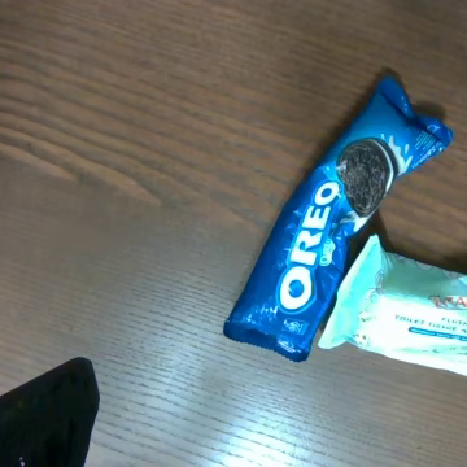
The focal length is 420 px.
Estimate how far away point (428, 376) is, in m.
0.302
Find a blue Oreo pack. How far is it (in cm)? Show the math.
Location: (393, 138)
Endpoints: (253, 344), (411, 108)
Apparent size = sqrt((411 - 253)^2 + (344 - 108)^2) = 284 px
True size: about 18.7 cm
Depth = focal length * true size / apparent size = 420 * 18.7 / 284 = 27.7 cm
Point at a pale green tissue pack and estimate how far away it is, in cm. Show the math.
Location: (419, 313)
Endpoints: (411, 362), (434, 267)
Apparent size = sqrt((434 - 411)^2 + (362 - 267)^2) = 98 px
True size: about 6.4 cm
Depth = focal length * true size / apparent size = 420 * 6.4 / 98 = 27.4 cm
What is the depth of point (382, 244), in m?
0.295
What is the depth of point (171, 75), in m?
0.286
